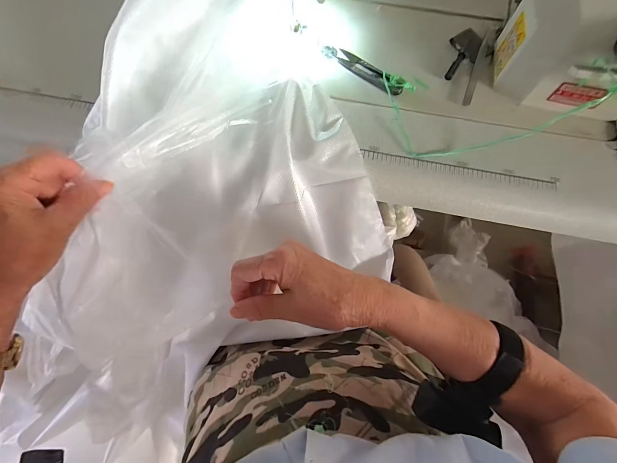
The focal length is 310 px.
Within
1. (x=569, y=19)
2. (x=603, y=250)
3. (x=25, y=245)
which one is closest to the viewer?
(x=25, y=245)

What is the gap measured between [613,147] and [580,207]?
0.284 ft

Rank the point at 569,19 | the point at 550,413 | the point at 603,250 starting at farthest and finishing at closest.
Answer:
1. the point at 603,250
2. the point at 569,19
3. the point at 550,413

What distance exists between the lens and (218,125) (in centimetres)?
30.4

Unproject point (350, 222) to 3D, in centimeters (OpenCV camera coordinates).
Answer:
(5.0, -1.1, 37.5)

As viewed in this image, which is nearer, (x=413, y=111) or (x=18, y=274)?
(x=18, y=274)

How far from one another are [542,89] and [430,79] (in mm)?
120

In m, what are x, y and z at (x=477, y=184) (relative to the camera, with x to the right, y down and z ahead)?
(0.185, -0.052, 0.343)

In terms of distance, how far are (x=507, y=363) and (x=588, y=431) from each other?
6.6 centimetres

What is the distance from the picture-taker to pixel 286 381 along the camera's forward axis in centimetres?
33.9

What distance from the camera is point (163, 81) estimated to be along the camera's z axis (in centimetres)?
32.3

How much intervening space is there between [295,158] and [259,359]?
0.237 metres

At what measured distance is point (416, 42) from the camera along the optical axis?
0.403m

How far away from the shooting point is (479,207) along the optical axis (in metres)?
0.346

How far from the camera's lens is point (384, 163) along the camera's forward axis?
0.346 metres

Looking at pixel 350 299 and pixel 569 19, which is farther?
pixel 569 19

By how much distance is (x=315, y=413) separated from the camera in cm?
29.6

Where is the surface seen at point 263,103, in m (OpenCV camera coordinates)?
(-0.048, -0.135, 0.331)

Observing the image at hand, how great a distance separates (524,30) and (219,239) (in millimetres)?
404

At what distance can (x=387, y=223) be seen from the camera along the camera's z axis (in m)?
0.515

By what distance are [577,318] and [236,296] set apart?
637mm

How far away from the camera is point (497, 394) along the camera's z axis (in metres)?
0.262

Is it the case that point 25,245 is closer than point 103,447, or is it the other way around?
point 25,245
